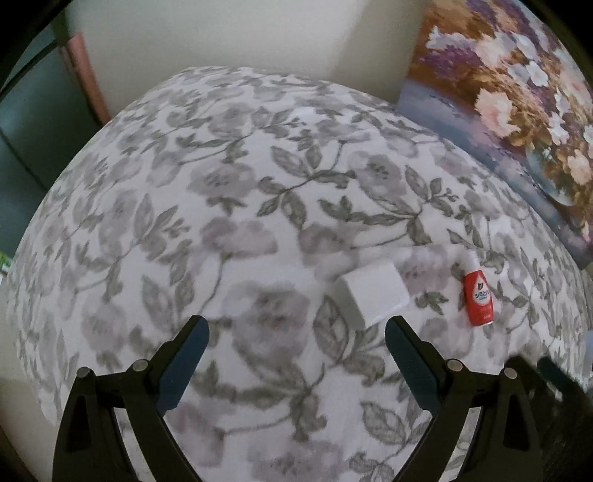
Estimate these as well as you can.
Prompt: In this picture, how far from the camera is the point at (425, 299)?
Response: ~17.7 cm

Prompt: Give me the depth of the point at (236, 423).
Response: ~13.4 cm

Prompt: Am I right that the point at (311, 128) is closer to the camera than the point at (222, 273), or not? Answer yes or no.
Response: no

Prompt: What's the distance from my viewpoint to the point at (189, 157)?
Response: ~23.4 cm

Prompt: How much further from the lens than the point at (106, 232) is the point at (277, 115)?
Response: ~7.5 cm

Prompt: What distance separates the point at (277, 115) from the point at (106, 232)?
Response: ~26.2 cm

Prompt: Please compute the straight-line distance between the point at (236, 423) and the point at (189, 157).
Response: ~27.6 cm

